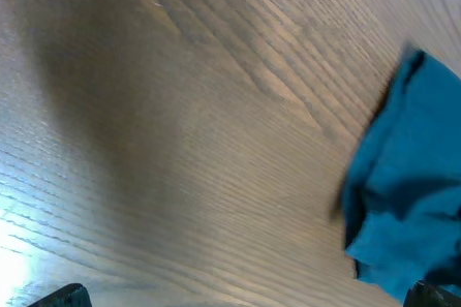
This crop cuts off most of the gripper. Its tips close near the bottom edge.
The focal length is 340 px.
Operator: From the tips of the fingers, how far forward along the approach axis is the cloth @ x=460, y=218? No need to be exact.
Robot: about 306 mm
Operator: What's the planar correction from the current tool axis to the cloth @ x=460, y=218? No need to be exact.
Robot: 281 mm right and 167 mm down
